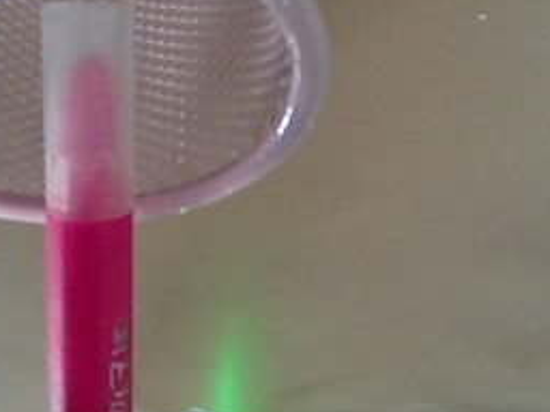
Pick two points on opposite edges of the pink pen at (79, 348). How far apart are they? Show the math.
Real size ≈ 1.4 cm
Edge pixels: (48, 348), (132, 348)
Apparent size = 132 - 48 = 84 px
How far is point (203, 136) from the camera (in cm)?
15.3
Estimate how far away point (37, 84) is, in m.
0.163
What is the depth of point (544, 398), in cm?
58.3
